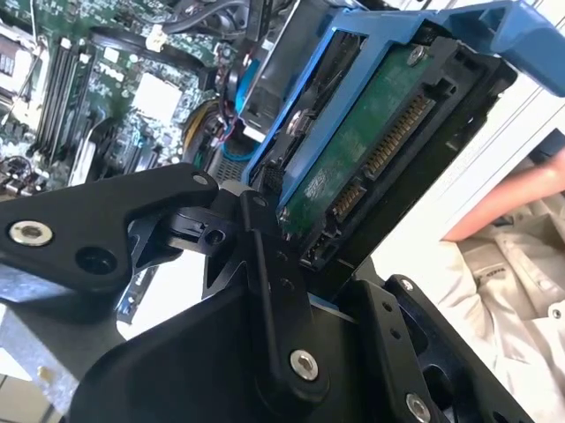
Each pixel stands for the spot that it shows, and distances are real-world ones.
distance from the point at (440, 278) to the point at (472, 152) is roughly twenty-five centimetres
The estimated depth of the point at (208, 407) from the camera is six centimetres.
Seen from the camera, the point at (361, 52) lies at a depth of twelve centimetres.
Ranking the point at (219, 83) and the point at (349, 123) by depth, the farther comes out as the point at (219, 83).
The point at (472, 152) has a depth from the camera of forty-six centimetres.
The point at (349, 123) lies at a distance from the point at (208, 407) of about nine centimetres.
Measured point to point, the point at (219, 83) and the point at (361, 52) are thirty centimetres apart.
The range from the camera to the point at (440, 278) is sixty-one centimetres.
